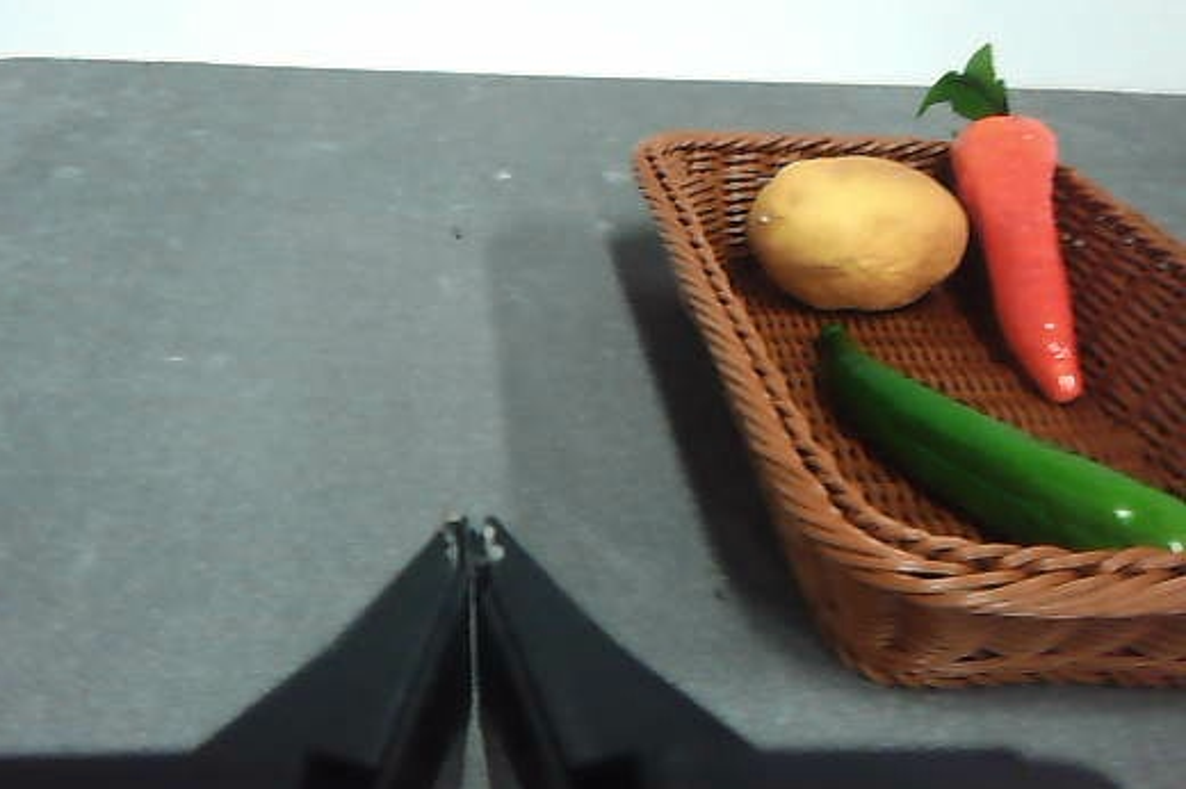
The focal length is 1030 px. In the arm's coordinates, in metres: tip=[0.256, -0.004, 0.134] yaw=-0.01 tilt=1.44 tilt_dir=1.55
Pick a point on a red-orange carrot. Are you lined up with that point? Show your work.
Red-orange carrot: pixel (1020, 242)
Where the gripper would land, going straight down: below the image
Gap right in the image ≈ 0.215 m
Gap up in the image ≈ 0.269 m
Image right, in the arm's axes = (cos(yaw), sin(yaw)) = (cos(-0.01), sin(-0.01)) = (1.000, -0.010)
Image up, in the arm's axes = (-sin(yaw), cos(yaw)) = (0.010, 1.000)
Move = gap right × image right + gap up × image up = 0.215 × (1.000, -0.010) + 0.269 × (0.010, 1.000) = (0.218, 0.267) m
Target = tip + move = (0.256, -0.004) + (0.218, 0.267) = (0.474, 0.263) m
Length of the move = √(0.218² + 0.267²) = 0.345 m
Lined up (within 0.02 m)? 0.345 ≥ 0.02, so no
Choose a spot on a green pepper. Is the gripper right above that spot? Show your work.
Green pepper: pixel (981, 457)
Where the gripper would land, going straight down: below the image
Gap right in the image ≈ 0.155 m
Gap up in the image ≈ 0.150 m
Image right, in the arm's axes = (cos(yaw), sin(yaw)) = (cos(-0.01), sin(-0.01)) = (1.000, -0.010)
Image up, in the arm's axes = (-sin(yaw), cos(yaw)) = (0.010, 1.000)
Move = gap right × image right + gap up × image up = 0.155 × (1.000, -0.010) + 0.150 × (0.010, 1.000) = (0.157, 0.148) m
Target = tip + move = (0.256, -0.004) + (0.157, 0.148) = (0.413, 0.144) m
Length of the move = √(0.157² + 0.148²) = 0.216 m
Lined up (within 0.02 m)? 0.216 ≥ 0.02, so no
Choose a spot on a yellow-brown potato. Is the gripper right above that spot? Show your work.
Yellow-brown potato: pixel (860, 231)
Where the gripper would land, going straight down: below the image
Gap right in the image ≈ 0.147 m
Gap up in the image ≈ 0.256 m
Image right, in the arm's axes = (cos(yaw), sin(yaw)) = (cos(-0.01), sin(-0.01)) = (1.000, -0.010)
Image up, in the arm's axes = (-sin(yaw), cos(yaw)) = (0.010, 1.000)
Move = gap right × image right + gap up × image up = 0.147 × (1.000, -0.010) + 0.256 × (0.010, 1.000) = (0.150, 0.255) m
Target = tip + move = (0.256, -0.004) + (0.150, 0.255) = (0.406, 0.251) m
Length of the move = √(0.150² + 0.255²) = 0.296 m
Lined up (within 0.02 m)? 0.296 ≥ 0.02, so no
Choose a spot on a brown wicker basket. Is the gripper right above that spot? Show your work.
Brown wicker basket: pixel (799, 482)
Where the gripper would land, going straight down: below the image
Gap right in the image ≈ 0.085 m
Gap up in the image ≈ 0.106 m
Image right, in the arm's axes = (cos(yaw), sin(yaw)) = (cos(-0.01), sin(-0.01)) = (1.000, -0.010)
Image up, in the arm's axes = (-sin(yaw), cos(yaw)) = (0.010, 1.000)
Move = gap right × image right + gap up × image up = 0.085 × (1.000, -0.010) + 0.106 × (0.010, 1.000) = (0.086, 0.105) m
Target = tip + move = (0.256, -0.004) + (0.086, 0.105) = (0.342, 0.101) m
Length of the move = √(0.086² + 0.105²) = 0.136 m
Lined up (within 0.02 m)? 0.136 ≥ 0.02, so no
